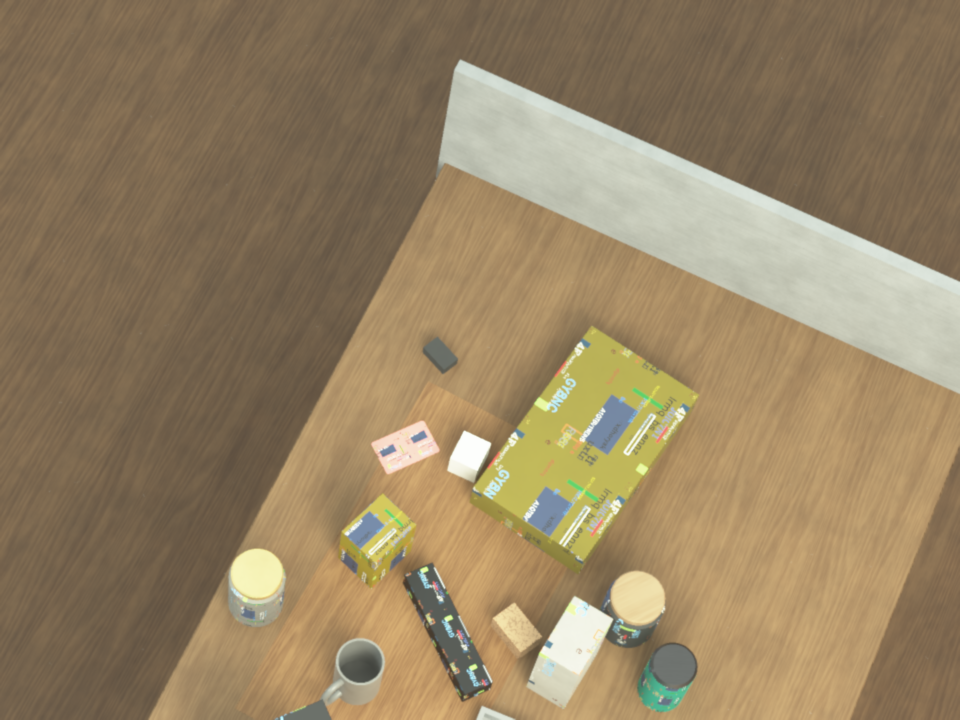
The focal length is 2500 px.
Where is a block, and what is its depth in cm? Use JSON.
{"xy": [469, 456], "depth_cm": 358.3}
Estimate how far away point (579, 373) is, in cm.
364.2
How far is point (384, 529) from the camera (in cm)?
346.2
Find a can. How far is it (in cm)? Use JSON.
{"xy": [667, 677], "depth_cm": 340.3}
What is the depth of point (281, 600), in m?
3.459
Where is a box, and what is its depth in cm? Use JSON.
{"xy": [447, 632], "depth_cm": 348.5}
